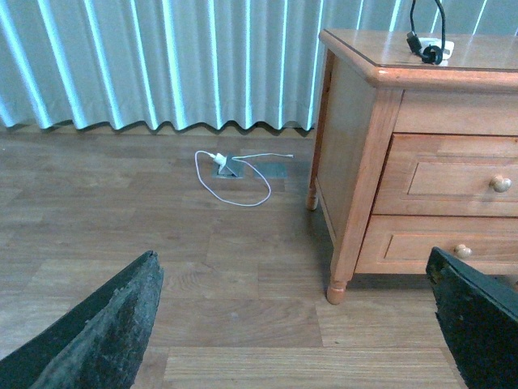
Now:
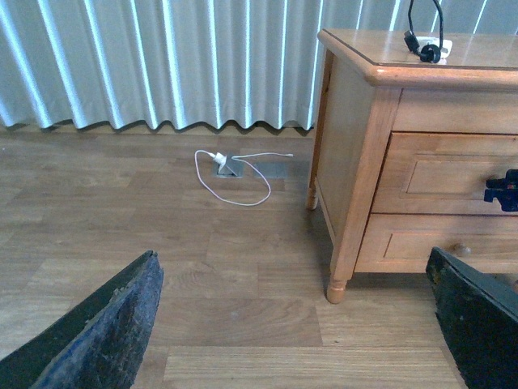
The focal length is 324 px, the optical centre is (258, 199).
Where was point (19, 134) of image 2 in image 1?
[20, 135]
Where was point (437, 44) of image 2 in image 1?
[439, 46]
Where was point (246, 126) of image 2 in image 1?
[246, 126]
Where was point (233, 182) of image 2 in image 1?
[233, 183]
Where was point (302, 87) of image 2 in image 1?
[302, 87]
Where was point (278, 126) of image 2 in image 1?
[278, 127]
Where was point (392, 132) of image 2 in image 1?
[393, 133]
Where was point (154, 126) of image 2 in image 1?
[154, 127]
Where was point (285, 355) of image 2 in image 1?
[285, 356]
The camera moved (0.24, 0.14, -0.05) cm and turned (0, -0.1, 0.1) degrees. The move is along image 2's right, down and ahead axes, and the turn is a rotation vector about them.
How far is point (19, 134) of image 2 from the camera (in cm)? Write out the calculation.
In image 1: (20, 135)
Lens distortion: small
Corrected for the turn = (20, 135) rotated by (0, 0.1, -0.1) degrees = (21, 135)
Disparity in x = 21 - 19 = 2 px, too small to triangulate
Depth by eye ≈ 140.3 cm
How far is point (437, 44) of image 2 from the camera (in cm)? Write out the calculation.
In image 1: (439, 46)
Lens distortion: small
Corrected for the turn = (439, 46) rotated by (0, 0.1, -0.1) degrees = (439, 46)
Disparity in x = 439 - 437 = 2 px, too small to triangulate
Depth by eye ≈ 44.7 cm
